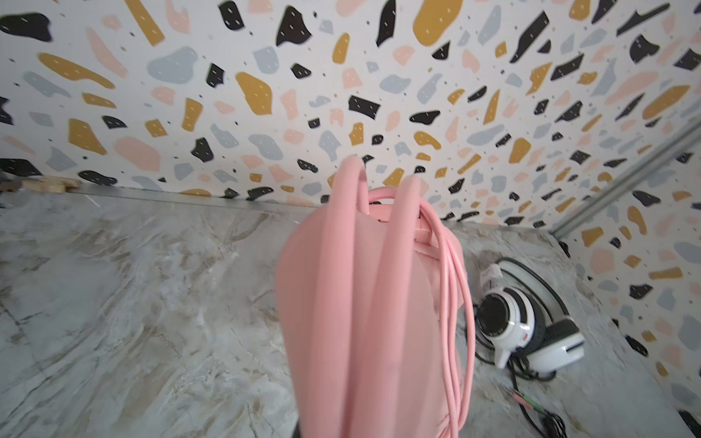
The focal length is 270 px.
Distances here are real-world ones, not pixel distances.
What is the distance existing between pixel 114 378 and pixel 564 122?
2.539 feet

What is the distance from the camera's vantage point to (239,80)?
0.36m

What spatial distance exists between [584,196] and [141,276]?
957 millimetres

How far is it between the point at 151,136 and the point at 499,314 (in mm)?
590

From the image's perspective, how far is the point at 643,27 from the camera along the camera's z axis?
414 mm

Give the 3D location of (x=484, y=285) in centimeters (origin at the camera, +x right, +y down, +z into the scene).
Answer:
(25.9, 12.2, 52.6)

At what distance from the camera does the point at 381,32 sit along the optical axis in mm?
353

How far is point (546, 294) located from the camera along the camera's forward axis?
1.949 ft

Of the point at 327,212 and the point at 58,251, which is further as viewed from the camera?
the point at 58,251

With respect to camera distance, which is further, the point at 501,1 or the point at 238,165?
the point at 238,165

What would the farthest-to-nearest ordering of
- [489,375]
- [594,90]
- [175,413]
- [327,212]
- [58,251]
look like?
[594,90]
[489,375]
[58,251]
[175,413]
[327,212]

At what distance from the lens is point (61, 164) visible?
0.39m

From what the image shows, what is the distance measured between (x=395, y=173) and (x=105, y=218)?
484 mm

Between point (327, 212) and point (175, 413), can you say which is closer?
point (327, 212)

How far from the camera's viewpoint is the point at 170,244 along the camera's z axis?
0.39 m

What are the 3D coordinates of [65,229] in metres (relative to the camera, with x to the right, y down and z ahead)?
(-0.396, 0.013, 0.356)

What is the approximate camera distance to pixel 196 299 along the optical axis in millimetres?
357

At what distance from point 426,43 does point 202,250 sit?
1.394ft

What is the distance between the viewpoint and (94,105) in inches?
13.53

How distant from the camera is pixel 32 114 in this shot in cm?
33.5

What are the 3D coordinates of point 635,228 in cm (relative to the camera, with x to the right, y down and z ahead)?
(66.6, 2.1, 65.2)

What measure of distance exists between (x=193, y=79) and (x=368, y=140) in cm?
26.8

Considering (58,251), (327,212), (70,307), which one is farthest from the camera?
(58,251)
